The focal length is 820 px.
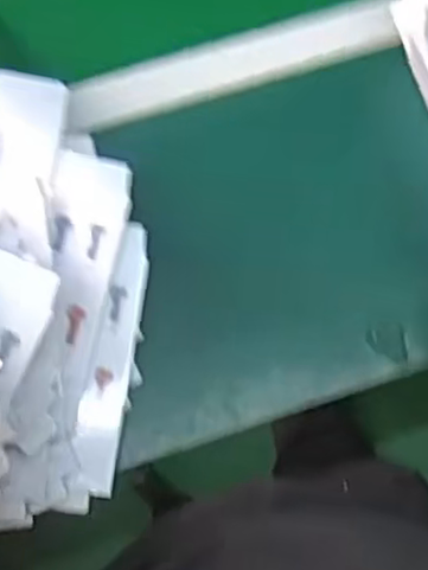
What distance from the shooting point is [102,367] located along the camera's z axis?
2.242 ft

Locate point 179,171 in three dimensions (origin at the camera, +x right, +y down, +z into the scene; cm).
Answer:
(-3.6, -11.8, 90.6)

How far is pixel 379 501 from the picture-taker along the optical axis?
1.670 feet

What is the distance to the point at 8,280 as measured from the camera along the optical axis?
620mm

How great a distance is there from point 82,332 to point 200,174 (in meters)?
0.30

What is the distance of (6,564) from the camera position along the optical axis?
1.26 meters

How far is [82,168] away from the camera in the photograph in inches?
27.86

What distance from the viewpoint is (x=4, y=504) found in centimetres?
63.3

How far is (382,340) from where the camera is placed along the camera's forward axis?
2.465ft

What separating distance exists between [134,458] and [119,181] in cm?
23.5

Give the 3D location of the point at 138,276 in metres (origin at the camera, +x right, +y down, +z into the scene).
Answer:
(-0.063, -0.005, 0.693)

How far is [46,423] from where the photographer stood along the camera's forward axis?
63.3cm

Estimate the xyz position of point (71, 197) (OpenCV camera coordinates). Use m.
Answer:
(-0.118, -0.070, 0.704)

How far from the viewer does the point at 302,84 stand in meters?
0.90
